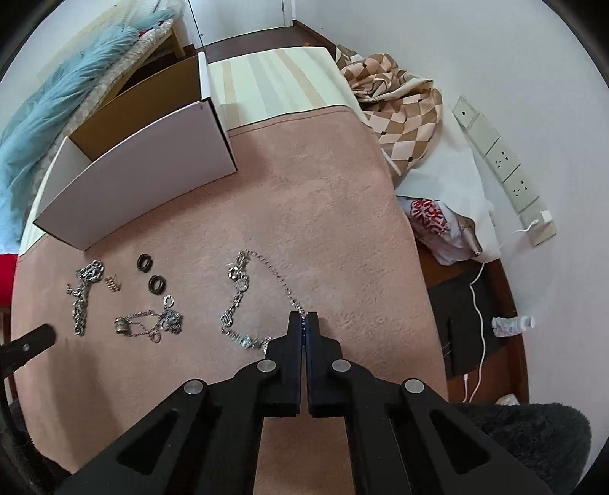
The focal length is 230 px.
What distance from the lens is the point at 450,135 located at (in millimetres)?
490

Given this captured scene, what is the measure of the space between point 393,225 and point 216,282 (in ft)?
0.398

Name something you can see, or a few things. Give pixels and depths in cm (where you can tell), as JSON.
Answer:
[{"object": "long beaded necklace", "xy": [244, 289]}, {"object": "checked cloth", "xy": [396, 99], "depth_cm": 51.7}, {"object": "white cable", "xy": [483, 350]}, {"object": "plastic bag", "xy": [438, 224], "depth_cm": 45.0}]

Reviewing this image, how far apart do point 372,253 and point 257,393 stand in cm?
10.8

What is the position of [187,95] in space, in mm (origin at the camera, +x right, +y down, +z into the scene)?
(-120, -170, 177)

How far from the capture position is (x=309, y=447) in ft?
0.344

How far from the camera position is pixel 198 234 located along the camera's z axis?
15.3cm

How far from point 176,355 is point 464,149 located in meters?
0.742

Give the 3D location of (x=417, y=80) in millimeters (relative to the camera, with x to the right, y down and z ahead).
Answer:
(313, -485, 444)

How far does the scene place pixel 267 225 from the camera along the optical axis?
0.501ft

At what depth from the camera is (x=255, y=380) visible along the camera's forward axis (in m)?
0.070

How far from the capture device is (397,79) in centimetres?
53.5

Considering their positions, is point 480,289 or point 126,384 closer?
point 126,384

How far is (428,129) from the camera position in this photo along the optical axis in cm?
46.3

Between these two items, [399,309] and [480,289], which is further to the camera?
[480,289]

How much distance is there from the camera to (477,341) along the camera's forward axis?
48.4 cm

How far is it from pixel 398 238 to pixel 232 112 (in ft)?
0.658

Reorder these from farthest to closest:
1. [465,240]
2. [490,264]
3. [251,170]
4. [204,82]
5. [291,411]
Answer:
[490,264]
[465,240]
[251,170]
[204,82]
[291,411]
